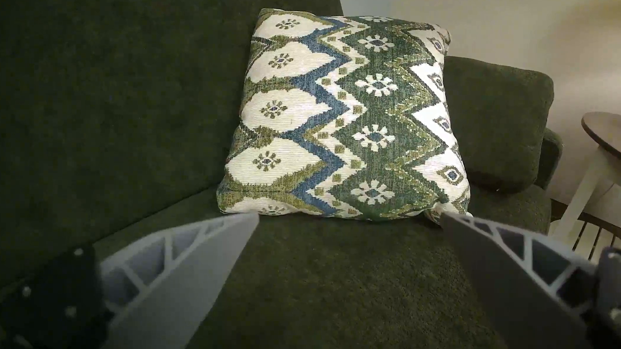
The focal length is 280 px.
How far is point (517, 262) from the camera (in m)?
0.070
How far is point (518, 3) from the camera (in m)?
1.297
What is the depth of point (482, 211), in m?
0.524
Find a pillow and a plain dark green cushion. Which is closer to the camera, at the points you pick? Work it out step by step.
Pillow: at (345, 134), depth: about 41.1 cm
Plain dark green cushion: at (499, 104), depth: about 56.8 cm
Compare the depths: 41.1 < 56.8
Answer: pillow
